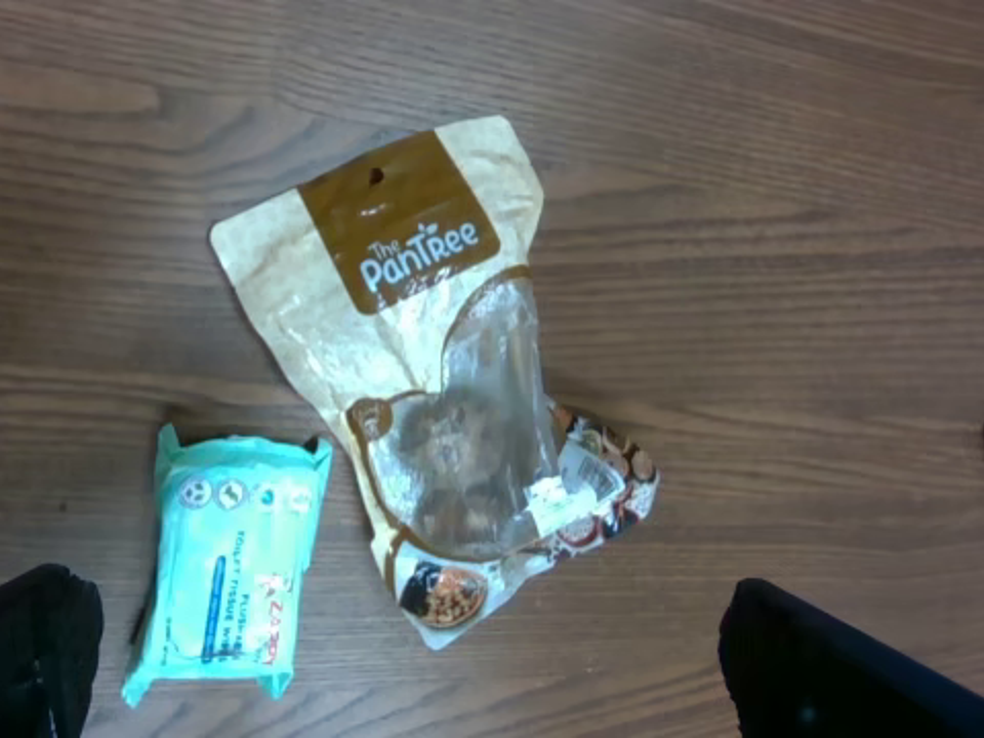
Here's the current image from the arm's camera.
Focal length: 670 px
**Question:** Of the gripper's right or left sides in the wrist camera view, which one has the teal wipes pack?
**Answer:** left

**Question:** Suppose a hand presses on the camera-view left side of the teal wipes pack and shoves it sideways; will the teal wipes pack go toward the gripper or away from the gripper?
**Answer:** toward the gripper

